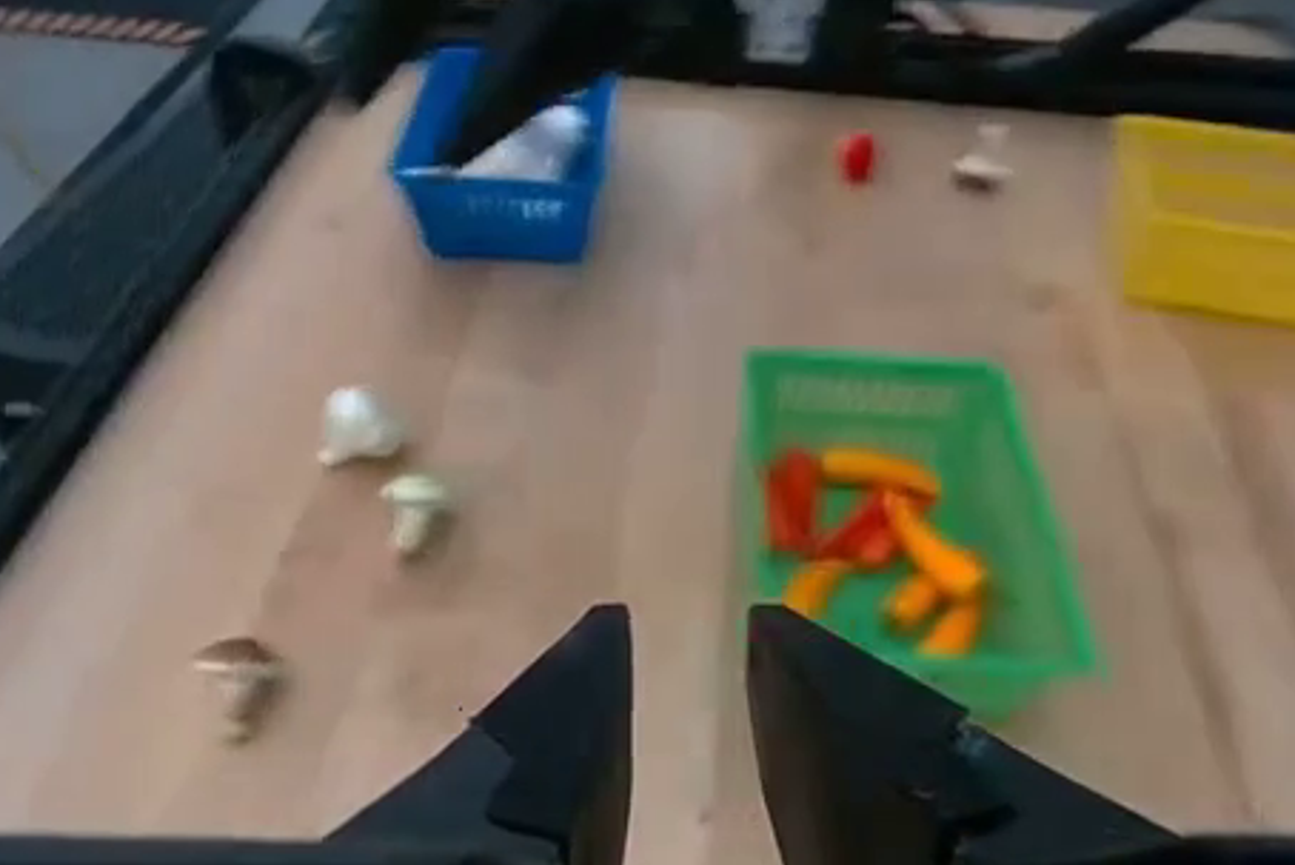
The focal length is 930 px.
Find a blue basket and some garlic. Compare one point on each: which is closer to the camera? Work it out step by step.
Blue basket: pixel (480, 218), depth ≈ 50.3 cm
Garlic: pixel (360, 432), depth ≈ 40.9 cm
Depths: 40.9 < 50.3
Closer to the camera: garlic
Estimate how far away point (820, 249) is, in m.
0.539
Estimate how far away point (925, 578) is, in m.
0.369
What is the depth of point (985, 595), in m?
0.362
